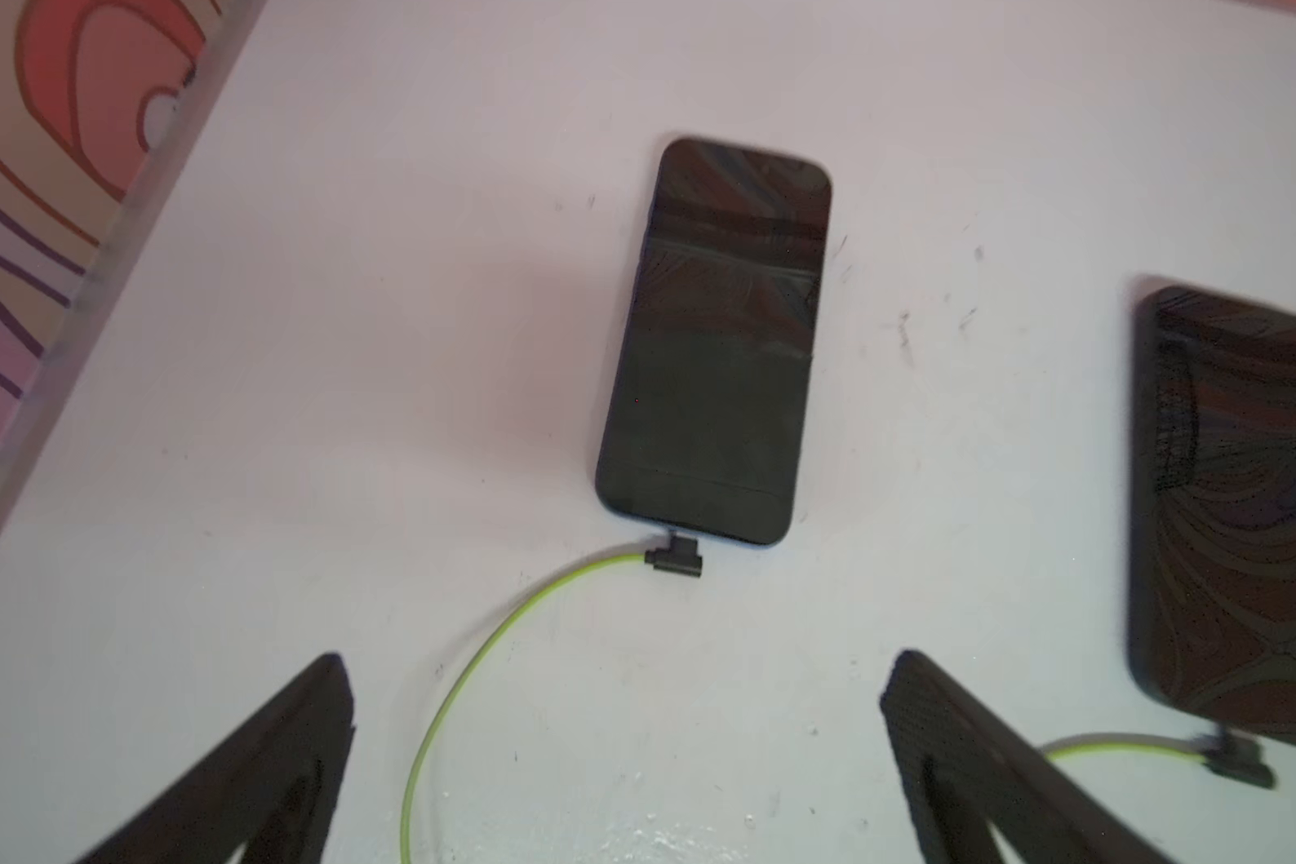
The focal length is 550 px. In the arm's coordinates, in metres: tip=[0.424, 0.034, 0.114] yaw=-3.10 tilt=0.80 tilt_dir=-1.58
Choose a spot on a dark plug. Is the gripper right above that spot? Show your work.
Dark plug: at (676, 560)
Spot straight below the gripper: (600, 632)
Offset right in the picture ≈ 0.026 m
Offset up in the picture ≈ 0.022 m
Picture right, in the arm's axes = (cos(yaw), sin(yaw)) = (cos(-3.10), sin(-3.10)) = (-0.999, -0.042)
Picture up, in the arm's axes = (-sin(yaw), cos(yaw)) = (0.042, -0.999)
Move = offset right × picture right + offset up × picture up = 0.026 × (-0.999, -0.042) + 0.022 × (0.042, -0.999) = (-0.025, -0.023) m
Goal = tip + move = (0.424, 0.034) + (-0.025, -0.023) = (0.399, 0.011) m
Length of the move = √((-0.025)² + (-0.023)²) = 0.034 m
Lined up (within 0.02 m)? 0.034 ≥ 0.02, so no
